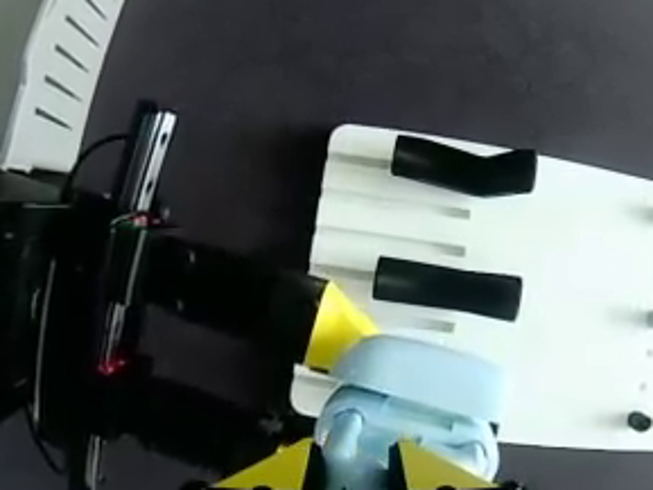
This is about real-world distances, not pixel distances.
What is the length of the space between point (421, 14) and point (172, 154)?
171mm

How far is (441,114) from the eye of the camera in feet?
0.84

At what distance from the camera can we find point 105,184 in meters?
0.28

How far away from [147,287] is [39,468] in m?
0.26

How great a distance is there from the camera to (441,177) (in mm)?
226

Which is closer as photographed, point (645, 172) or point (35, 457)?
point (645, 172)

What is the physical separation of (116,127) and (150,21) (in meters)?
0.08

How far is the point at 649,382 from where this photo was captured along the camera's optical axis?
22.0cm

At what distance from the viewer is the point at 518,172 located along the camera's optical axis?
207mm

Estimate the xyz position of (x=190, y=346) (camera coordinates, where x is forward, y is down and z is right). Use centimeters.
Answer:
(26.3, 5.7, -7.9)

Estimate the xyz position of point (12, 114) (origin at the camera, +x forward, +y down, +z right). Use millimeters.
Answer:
(210, -72, -170)

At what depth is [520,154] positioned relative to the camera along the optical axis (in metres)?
0.21

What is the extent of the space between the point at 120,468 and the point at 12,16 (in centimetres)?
37.3

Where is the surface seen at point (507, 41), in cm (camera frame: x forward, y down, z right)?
(25.4, -12.4, 10.5)

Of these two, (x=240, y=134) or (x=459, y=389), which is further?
(x=240, y=134)

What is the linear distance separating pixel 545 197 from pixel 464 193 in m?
0.05

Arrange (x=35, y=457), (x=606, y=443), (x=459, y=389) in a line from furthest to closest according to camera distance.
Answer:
(x=35, y=457) → (x=606, y=443) → (x=459, y=389)

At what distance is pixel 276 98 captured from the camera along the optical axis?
0.27m

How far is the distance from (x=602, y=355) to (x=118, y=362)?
0.771ft

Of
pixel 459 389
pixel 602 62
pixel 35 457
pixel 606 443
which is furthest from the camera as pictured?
pixel 35 457

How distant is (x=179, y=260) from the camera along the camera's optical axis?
0.13 m

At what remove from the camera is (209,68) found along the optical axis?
0.28m

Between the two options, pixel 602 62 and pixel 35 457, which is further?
pixel 35 457
